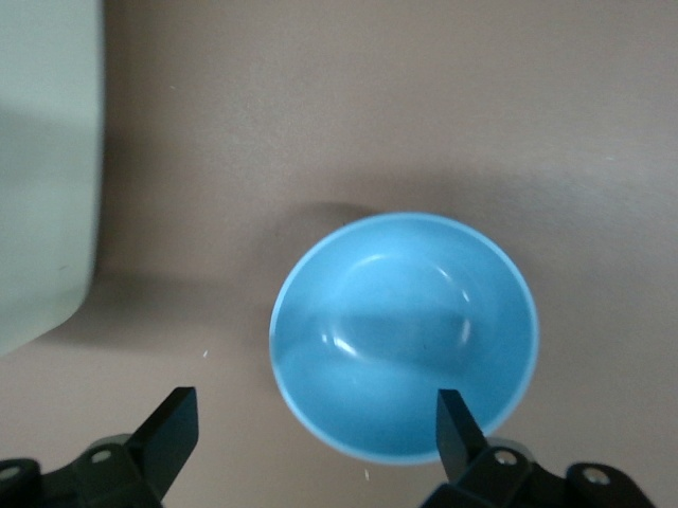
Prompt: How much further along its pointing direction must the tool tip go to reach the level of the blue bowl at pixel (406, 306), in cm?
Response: 8.3 centimetres.

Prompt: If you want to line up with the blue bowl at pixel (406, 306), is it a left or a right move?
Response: Right.

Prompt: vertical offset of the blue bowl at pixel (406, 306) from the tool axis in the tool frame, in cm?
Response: Up by 2.7 centimetres.

